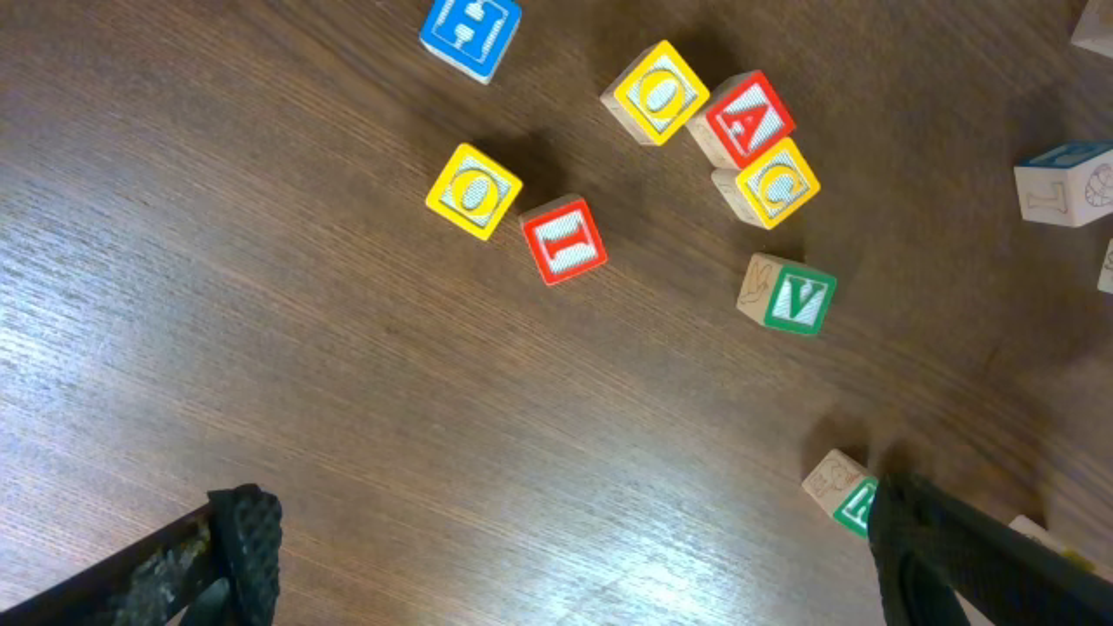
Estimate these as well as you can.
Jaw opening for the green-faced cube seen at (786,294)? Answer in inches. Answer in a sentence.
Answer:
The width of the green-faced cube seen at (786,294) is 1.6 in.
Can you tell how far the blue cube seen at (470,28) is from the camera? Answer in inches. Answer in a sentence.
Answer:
From the lens, the blue cube seen at (470,28) is about 8.5 in away.
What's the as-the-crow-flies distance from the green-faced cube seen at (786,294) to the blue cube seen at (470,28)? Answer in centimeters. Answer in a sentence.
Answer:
The blue cube seen at (470,28) lies at a distance from the green-faced cube seen at (786,294) of about 17.9 cm.
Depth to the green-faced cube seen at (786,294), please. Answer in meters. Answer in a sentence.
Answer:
Looking through the camera, the green-faced cube seen at (786,294) is about 0.263 m away.
